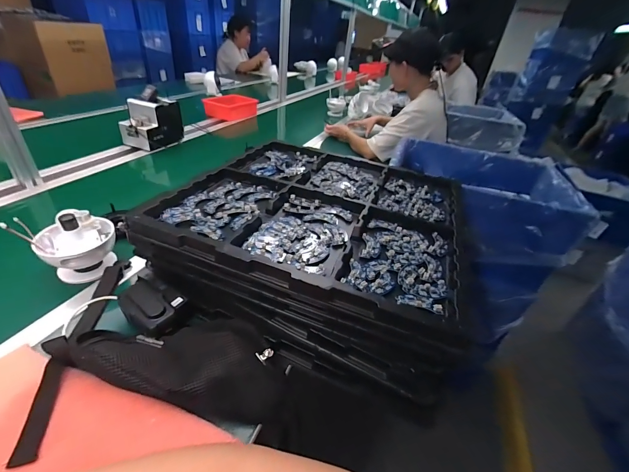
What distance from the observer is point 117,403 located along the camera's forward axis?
379mm

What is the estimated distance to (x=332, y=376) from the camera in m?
0.43

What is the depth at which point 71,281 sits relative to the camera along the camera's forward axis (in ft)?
1.80

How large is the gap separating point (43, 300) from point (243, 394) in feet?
2.69

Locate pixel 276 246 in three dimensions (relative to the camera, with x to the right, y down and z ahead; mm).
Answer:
(-61, 17, 473)

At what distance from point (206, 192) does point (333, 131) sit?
0.95m

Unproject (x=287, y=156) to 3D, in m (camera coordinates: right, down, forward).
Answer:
(-0.073, -0.216, 0.807)

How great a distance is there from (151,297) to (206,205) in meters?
0.19

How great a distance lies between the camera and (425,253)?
1.643 feet

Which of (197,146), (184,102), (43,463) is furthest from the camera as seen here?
(184,102)

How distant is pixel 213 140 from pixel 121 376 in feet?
3.77

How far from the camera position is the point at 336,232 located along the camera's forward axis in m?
0.52

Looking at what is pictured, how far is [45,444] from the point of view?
33.2 cm

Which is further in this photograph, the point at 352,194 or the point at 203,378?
the point at 352,194

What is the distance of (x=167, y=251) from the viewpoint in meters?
0.47

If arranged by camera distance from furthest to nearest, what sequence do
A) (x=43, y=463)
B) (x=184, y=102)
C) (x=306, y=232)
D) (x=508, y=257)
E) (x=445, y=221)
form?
1. (x=184, y=102)
2. (x=508, y=257)
3. (x=445, y=221)
4. (x=306, y=232)
5. (x=43, y=463)

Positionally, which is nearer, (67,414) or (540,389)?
(67,414)

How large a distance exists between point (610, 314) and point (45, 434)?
5.458 ft

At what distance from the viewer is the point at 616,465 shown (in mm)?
918

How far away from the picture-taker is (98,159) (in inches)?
40.82

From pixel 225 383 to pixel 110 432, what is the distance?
0.448 ft

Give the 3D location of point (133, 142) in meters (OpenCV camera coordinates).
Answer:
(-0.638, -0.332, 1.054)

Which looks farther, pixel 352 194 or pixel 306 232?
pixel 352 194
